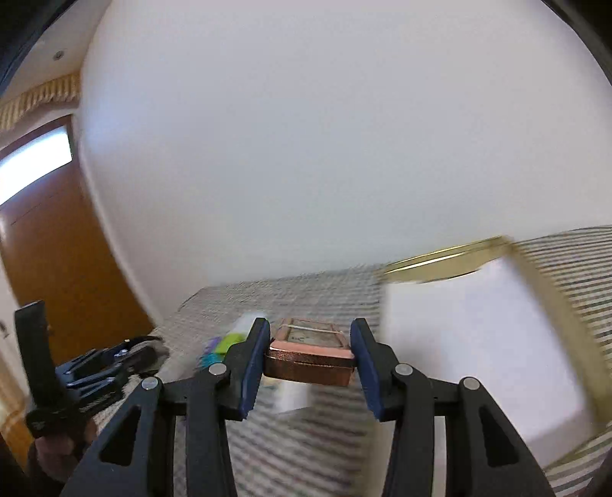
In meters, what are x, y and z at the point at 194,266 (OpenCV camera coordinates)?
(-0.410, 0.024, 0.768)

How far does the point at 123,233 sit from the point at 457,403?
1.457m

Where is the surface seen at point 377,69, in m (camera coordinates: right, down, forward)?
(0.105, -0.295, 0.265)

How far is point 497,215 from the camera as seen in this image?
29.8 cm

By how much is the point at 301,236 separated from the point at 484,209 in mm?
366

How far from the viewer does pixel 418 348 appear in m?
0.257

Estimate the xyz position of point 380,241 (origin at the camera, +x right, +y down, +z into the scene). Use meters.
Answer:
(0.133, -0.033, 0.427)

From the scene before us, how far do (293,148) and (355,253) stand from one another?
9.34 inches

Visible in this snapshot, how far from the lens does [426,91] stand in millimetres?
255

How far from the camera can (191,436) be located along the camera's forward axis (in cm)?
4.4

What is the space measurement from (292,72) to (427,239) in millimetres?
384

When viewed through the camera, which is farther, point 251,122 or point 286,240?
point 286,240

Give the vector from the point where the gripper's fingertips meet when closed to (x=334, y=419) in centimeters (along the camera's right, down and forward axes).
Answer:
(2.7, 14.3, 9.0)

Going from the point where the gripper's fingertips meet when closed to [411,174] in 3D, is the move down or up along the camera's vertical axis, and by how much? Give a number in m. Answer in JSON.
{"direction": "up", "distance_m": 0.174}

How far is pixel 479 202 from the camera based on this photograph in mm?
305

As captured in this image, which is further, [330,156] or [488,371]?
[330,156]

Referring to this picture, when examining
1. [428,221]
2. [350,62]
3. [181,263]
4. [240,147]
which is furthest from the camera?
[181,263]

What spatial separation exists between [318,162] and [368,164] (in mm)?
93

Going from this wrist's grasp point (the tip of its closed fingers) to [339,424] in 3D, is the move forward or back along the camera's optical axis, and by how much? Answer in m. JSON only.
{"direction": "forward", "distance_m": 0.081}

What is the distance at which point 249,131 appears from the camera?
0.422m

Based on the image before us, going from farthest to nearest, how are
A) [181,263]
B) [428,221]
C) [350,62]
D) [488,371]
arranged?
[181,263] > [428,221] > [350,62] > [488,371]

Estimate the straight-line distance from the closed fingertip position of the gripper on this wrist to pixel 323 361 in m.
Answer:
0.034

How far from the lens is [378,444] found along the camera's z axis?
6.68 inches

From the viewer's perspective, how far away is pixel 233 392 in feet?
0.220

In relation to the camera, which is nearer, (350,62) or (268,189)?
(350,62)

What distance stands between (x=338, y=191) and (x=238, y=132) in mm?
251

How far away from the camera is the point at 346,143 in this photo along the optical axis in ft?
1.186
